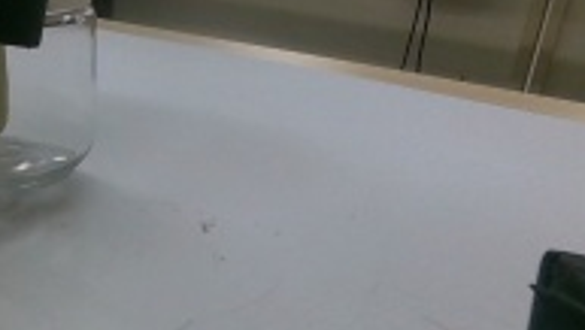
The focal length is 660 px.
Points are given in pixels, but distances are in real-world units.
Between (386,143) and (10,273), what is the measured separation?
208 millimetres

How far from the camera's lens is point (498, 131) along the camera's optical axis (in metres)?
0.389

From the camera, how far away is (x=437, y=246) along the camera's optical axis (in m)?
0.273

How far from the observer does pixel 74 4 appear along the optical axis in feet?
0.782

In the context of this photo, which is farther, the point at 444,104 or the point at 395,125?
the point at 444,104

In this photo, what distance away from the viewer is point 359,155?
345mm

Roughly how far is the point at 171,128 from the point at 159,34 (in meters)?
0.283

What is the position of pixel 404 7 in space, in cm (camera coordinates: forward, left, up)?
(153.9, -23.2, 33.6)

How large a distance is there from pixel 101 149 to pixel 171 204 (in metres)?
0.069

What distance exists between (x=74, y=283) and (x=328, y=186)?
5.19 inches

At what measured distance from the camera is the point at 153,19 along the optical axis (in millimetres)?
1767

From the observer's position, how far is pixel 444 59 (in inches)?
61.49

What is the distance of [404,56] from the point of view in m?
1.577

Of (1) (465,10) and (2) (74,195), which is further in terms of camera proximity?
(1) (465,10)

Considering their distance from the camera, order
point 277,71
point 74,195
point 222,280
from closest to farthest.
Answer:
point 222,280 < point 74,195 < point 277,71

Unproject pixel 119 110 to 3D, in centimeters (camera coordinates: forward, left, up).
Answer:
(38.0, 10.1, 3.2)

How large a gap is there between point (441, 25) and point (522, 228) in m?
1.301

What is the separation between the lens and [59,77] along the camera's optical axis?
0.249m

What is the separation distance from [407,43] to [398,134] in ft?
4.043

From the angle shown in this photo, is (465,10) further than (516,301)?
Yes

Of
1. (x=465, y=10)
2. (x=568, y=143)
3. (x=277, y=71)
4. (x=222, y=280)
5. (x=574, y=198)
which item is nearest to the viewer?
(x=222, y=280)

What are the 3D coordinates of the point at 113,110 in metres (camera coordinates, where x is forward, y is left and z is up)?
(0.379, 0.104, 0.032)

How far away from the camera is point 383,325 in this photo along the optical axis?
22.2 cm
